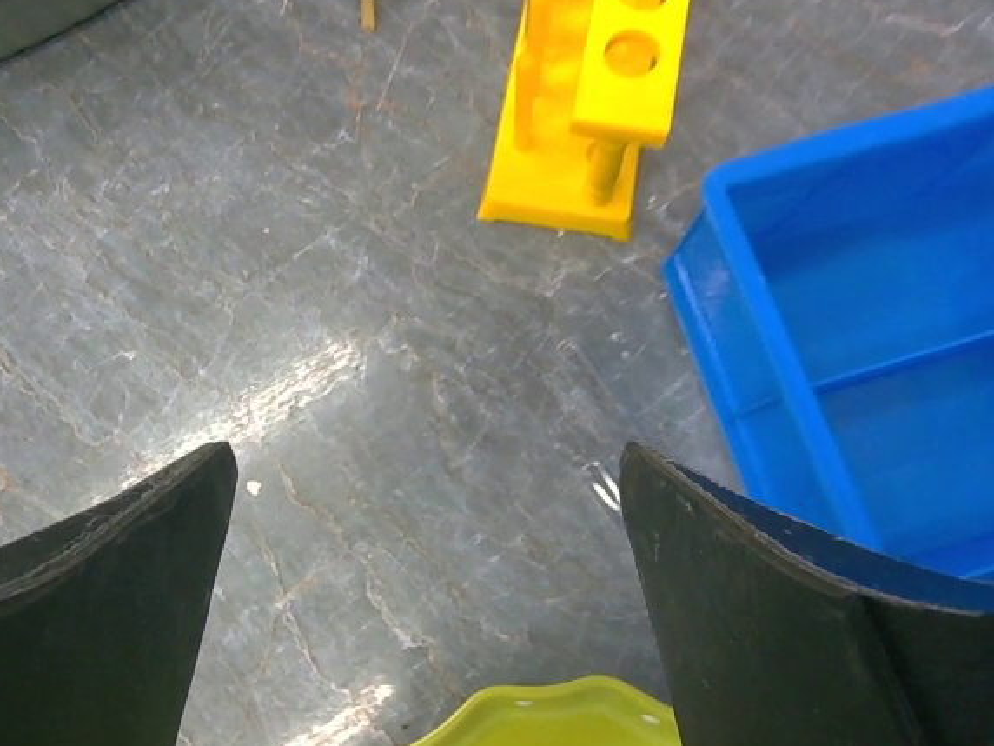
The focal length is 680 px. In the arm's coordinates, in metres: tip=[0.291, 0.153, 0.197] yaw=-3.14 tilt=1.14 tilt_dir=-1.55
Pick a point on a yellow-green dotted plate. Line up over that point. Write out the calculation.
Yellow-green dotted plate: pixel (589, 727)
Where the gripper would land: (445, 515)
Gap right in the picture ~ 0.061 m
Gap up in the picture ~ -0.090 m
Picture right, in the arm's axes = (cos(yaw), sin(yaw)) = (cos(-3.14), sin(-3.14)) = (-1.000, -0.002)
Picture up, in the arm's axes = (-sin(yaw), cos(yaw)) = (0.002, -1.000)
Move = gap right * picture right + gap up * picture up = 0.061 * (-1.000, -0.002) + (-0.090) * (0.002, -1.000) = (-0.061, 0.090) m
Target = tip + move = (0.291, 0.153) + (-0.061, 0.090) = (0.230, 0.243) m
Length of the move = sqrt((-0.061)**2 + 0.090**2) = 0.109 m
Lined up to begin with (within 0.02 m)? 0.109 >= 0.02, so no
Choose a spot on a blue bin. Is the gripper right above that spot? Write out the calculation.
Blue bin: pixel (829, 275)
Where the gripper would land: (445, 515)
Gap right in the picture ~ 0.193 m
Gap up in the picture ~ 0.114 m
Picture right, in the arm's axes = (cos(yaw), sin(yaw)) = (cos(-3.14), sin(-3.14)) = (-1.000, -0.002)
Picture up, in the arm's axes = (-sin(yaw), cos(yaw)) = (0.002, -1.000)
Move = gap right * picture right + gap up * picture up = 0.193 * (-1.000, -0.002) + 0.114 * (0.002, -1.000) = (-0.193, -0.114) m
Target = tip + move = (0.291, 0.153) + (-0.193, -0.114) = (0.098, 0.039) m
Length of the move = sqrt((-0.193)**2 + (-0.114)**2) = 0.224 m
Lined up (within 0.02 m)? 0.224 >= 0.02, so no
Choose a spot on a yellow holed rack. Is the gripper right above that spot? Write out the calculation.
Yellow holed rack: pixel (605, 11)
Where the gripper would land: (445, 515)
Gap right in the picture ~ 0.070 m
Gap up in the picture ~ 0.197 m
Picture right, in the arm's axes = (cos(yaw), sin(yaw)) = (cos(-3.14), sin(-3.14)) = (-1.000, -0.002)
Picture up, in the arm's axes = (-sin(yaw), cos(yaw)) = (0.002, -1.000)
Move = gap right * picture right + gap up * picture up = 0.070 * (-1.000, -0.002) + 0.197 * (0.002, -1.000) = (-0.070, -0.197) m
Target = tip + move = (0.291, 0.153) + (-0.070, -0.197) = (0.221, -0.044) m
Length of the move = sqrt((-0.070)**2 + (-0.197)**2) = 0.209 m
Lined up (within 0.02 m)? 0.209 >= 0.02, so no
